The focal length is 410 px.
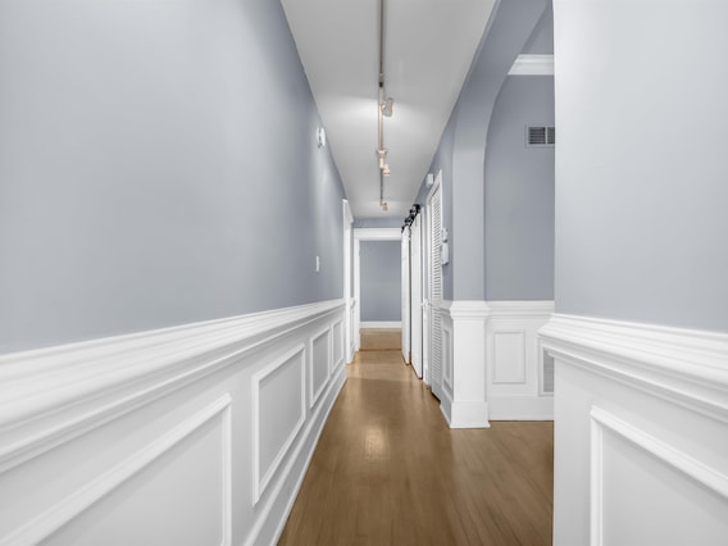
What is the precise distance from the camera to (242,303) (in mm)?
1569

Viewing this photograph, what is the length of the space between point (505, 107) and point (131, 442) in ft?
12.4

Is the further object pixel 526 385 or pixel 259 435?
pixel 526 385

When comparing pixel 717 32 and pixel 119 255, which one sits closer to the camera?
pixel 717 32

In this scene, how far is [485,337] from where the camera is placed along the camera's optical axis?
3615mm

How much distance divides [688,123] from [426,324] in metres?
4.87

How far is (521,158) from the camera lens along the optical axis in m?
3.67

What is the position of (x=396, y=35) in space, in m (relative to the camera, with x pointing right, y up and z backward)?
(0.20, 1.44, -2.49)

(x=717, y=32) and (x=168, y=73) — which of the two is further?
(x=168, y=73)

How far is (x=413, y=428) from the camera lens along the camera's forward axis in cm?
346

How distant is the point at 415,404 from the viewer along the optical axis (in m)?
4.23

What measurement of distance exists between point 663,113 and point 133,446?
4.01 feet

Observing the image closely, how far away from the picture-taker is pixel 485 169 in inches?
145

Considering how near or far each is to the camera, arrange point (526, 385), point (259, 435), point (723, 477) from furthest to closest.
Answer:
point (526, 385) > point (259, 435) > point (723, 477)

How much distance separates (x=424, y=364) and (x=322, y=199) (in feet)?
9.26

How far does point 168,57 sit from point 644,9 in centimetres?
106

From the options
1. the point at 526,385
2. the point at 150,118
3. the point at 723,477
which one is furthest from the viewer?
the point at 526,385

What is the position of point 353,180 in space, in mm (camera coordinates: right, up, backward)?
(-143, 1290, -5736)

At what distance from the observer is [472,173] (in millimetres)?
3531

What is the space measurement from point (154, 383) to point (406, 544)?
1.53m

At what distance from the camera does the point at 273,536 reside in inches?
73.4

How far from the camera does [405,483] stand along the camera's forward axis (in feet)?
8.03

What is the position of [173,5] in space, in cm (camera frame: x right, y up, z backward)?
(-47, 67, -105)
